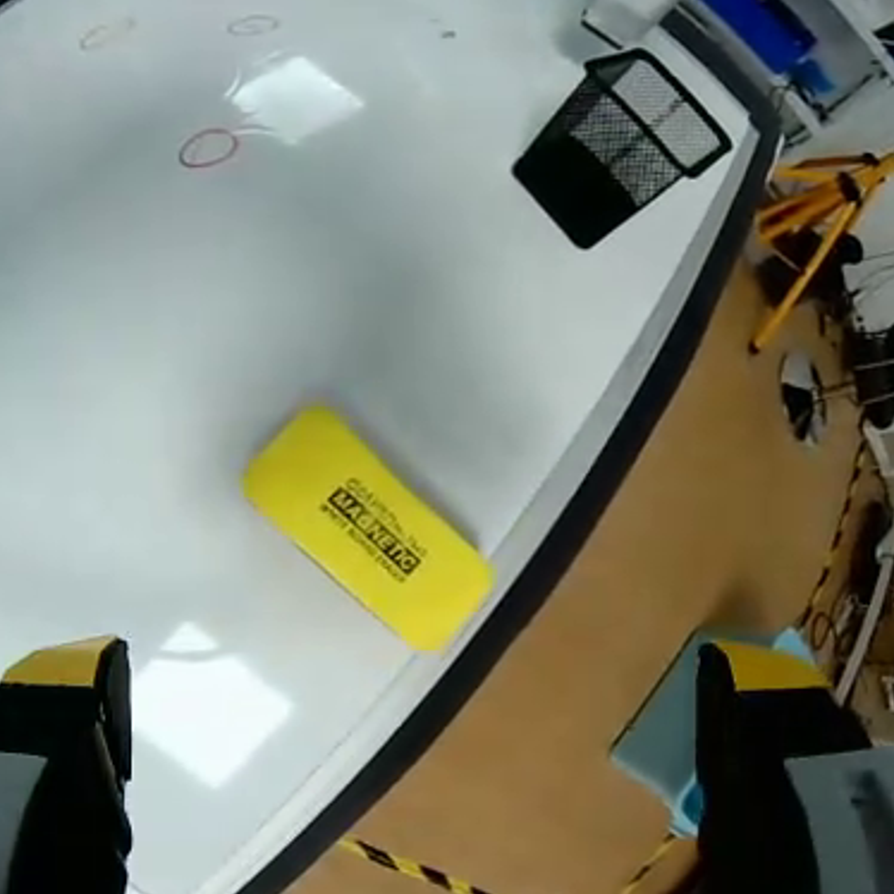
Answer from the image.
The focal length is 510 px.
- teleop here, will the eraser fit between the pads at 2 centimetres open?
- no
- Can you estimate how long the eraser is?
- 11.0 centimetres
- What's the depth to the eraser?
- 19.8 centimetres
